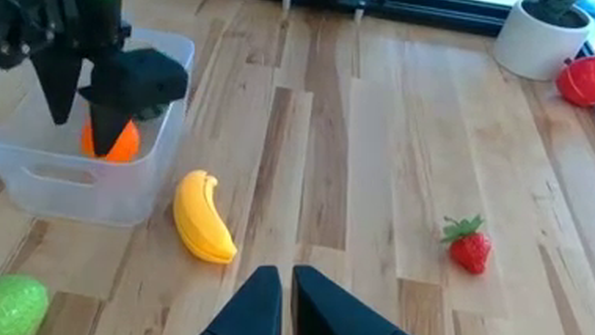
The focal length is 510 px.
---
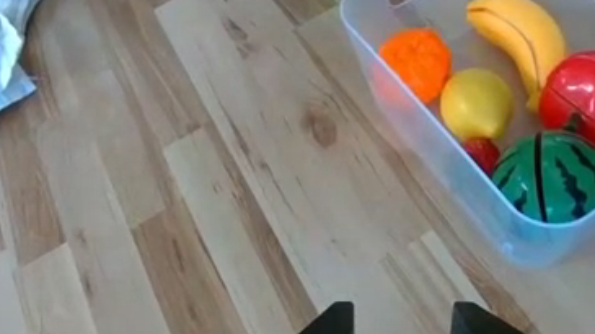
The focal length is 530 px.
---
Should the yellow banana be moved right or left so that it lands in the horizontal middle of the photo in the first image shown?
right
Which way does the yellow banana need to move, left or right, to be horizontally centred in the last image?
left
